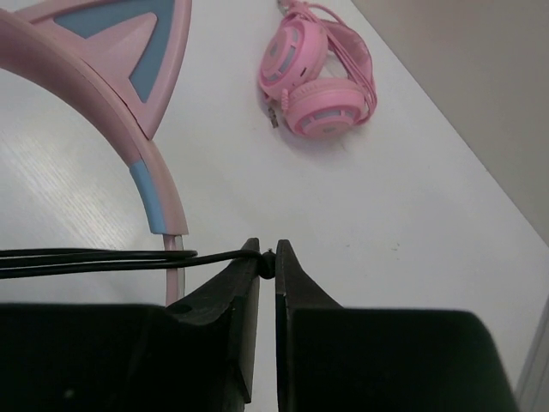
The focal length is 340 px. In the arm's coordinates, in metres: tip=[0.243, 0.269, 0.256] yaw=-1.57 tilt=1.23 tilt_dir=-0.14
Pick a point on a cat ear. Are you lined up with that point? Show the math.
Cat ear: at (132, 40)
Spot straight below the gripper: (190, 289)
Gap right in the image ≈ -0.063 m
Gap up in the image ≈ 0.049 m
Image right, in the arm's axes = (cos(yaw), sin(yaw)) = (cos(-1.57), sin(-1.57)) = (0.001, -1.000)
Image up, in the arm's axes = (-sin(yaw), cos(yaw)) = (1.000, 0.001)
Move = gap right × image right + gap up × image up = -0.063 × (0.001, -1.000) + 0.049 × (1.000, 0.001) = (0.049, 0.063) m
New position = tip + move = (0.243, 0.269) + (0.049, 0.063) = (0.292, 0.332) m
Distance to move = √(0.049² + 0.063²) = 0.080 m
Lined up (within 0.02 m)? 0.080 ≥ 0.02, so no
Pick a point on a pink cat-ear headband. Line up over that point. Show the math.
Pink cat-ear headband: at (63, 45)
Spot straight below the gripper: (190, 289)
Gap right in the image ≈ -0.081 m
Gap up in the image ≈ 0.045 m
Image right, in the arm's axes = (cos(yaw), sin(yaw)) = (cos(-1.57), sin(-1.57)) = (0.001, -1.000)
Image up, in the arm's axes = (-sin(yaw), cos(yaw)) = (1.000, 0.001)
Move = gap right × image right + gap up × image up = -0.081 × (0.001, -1.000) + 0.045 × (1.000, 0.001) = (0.045, 0.081) m
New position = tip + move = (0.243, 0.269) + (0.045, 0.081) = (0.288, 0.350) m
Distance to move = √(0.045² + 0.081²) = 0.093 m
Already lined up (within 0.02 m)? 0.093 ≥ 0.02, so no
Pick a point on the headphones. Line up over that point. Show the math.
Headphones: at (321, 107)
Spot straight below the gripper: (190, 289)
Gap right in the image ≈ 0.118 m
Gap up in the image ≈ 0.206 m
Image right, in the arm's axes = (cos(yaw), sin(yaw)) = (cos(-1.57), sin(-1.57)) = (0.001, -1.000)
Image up, in the arm's axes = (-sin(yaw), cos(yaw)) = (1.000, 0.001)
Move = gap right × image right + gap up × image up = 0.118 × (0.001, -1.000) + 0.206 × (1.000, 0.001) = (0.206, -0.118) m
New position = tip + move = (0.243, 0.269) + (0.206, -0.118) = (0.449, 0.151) m
Distance to move = √(0.206² + (-0.118)²) = 0.237 m
Already lined up (within 0.02 m)? 0.237 ≥ 0.02, so no
